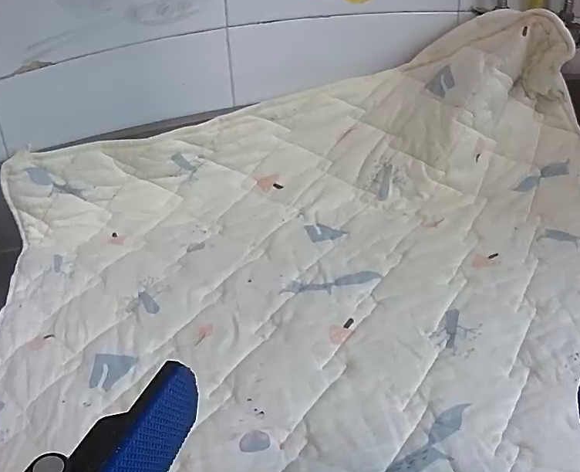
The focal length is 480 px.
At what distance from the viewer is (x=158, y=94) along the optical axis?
0.57 meters

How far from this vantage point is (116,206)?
0.59 m

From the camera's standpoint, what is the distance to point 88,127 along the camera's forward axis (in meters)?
0.57

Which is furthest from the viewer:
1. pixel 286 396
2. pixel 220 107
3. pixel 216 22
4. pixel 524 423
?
pixel 220 107

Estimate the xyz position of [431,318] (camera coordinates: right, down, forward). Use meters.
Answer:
(0.126, 0.075, 0.410)

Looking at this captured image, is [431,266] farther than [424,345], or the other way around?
[431,266]

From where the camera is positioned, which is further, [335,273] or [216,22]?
[216,22]

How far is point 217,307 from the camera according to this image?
454 millimetres

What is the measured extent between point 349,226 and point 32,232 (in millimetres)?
426

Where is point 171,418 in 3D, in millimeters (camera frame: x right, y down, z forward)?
(-30, 42, 105)

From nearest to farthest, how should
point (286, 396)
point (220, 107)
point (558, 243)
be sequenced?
point (286, 396), point (558, 243), point (220, 107)

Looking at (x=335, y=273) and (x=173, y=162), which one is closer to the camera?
(x=335, y=273)

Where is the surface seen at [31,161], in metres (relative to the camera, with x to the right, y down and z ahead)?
(-0.334, -0.090, 0.535)

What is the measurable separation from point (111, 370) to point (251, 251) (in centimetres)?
20.6

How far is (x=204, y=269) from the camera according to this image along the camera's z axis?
507 mm

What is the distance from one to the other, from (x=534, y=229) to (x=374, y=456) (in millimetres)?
340

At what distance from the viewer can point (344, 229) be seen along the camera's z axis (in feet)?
1.79

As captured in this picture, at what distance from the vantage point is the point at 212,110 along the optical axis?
0.60 meters

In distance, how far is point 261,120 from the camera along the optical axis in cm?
58.7

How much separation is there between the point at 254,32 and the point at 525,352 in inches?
18.81

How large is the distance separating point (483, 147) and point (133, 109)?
45.3 cm

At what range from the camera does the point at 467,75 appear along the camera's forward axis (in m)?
0.53
